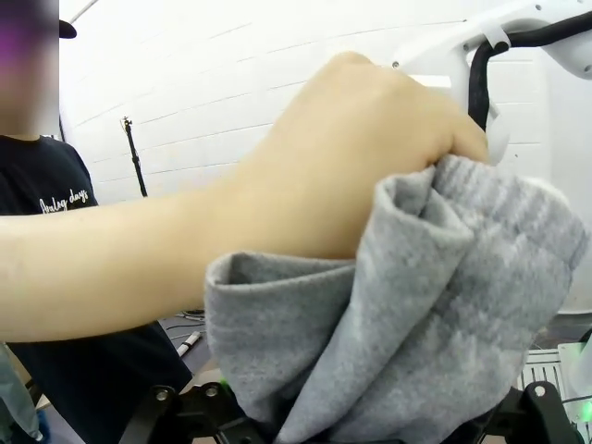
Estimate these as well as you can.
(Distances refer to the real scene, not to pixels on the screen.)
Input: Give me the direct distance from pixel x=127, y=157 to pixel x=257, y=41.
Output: That's roughly 1.40 m.
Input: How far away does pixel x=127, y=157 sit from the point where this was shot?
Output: Roughly 2.35 m.
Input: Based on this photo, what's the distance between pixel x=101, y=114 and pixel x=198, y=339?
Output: roughly 1.92 m
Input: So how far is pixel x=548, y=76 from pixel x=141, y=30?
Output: It comes to 2.46 m.
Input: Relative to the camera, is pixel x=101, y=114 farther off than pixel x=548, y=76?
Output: Yep
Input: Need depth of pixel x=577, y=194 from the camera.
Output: That's 1.28 m.
